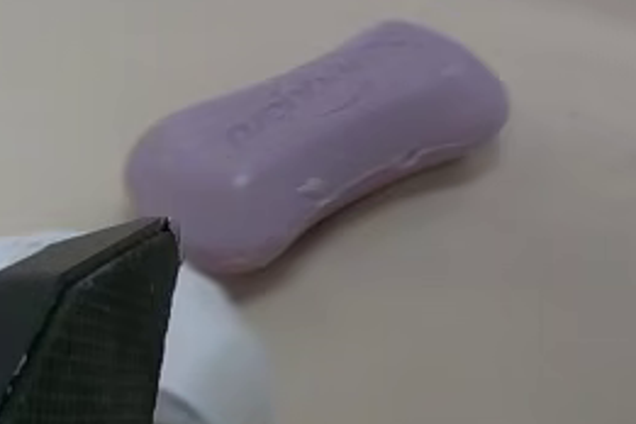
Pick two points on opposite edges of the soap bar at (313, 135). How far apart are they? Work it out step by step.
True size ≈ 3.2 cm
Edge pixels: (280, 76), (350, 201)
Size in the image = √((350 − 280)² + (201 − 76)²) = 143 px
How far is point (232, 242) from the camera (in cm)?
19.0
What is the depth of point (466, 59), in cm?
22.1
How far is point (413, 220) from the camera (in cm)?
20.2
